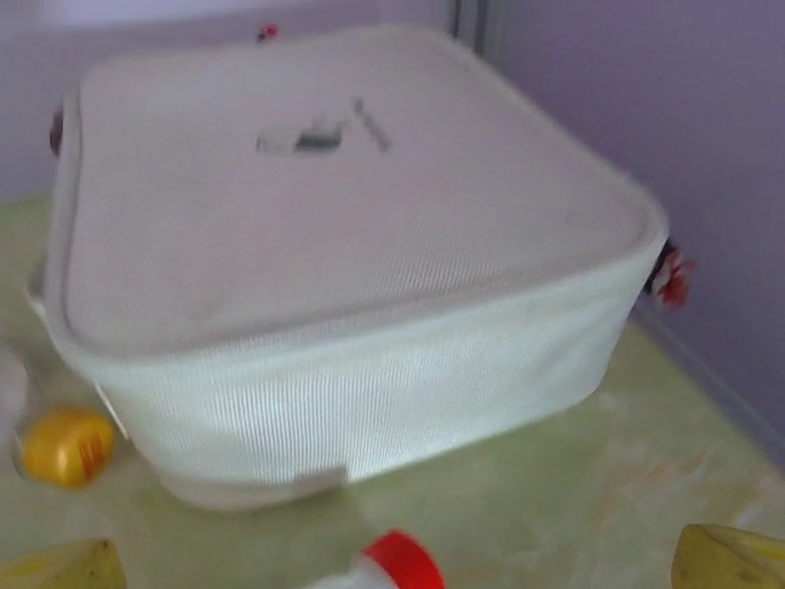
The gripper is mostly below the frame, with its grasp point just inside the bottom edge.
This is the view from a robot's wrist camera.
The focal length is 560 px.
The white box located at (340, 243) — how far ahead of the fingertips along the approach axis?
Answer: 4.9 in
Check the wrist cam and decide if the hand goes up or down to aim at the white box located at (340, 243).
Answer: up
Does the white box located at (340, 243) lie on the left-hand or right-hand side of the gripper?
Answer: left
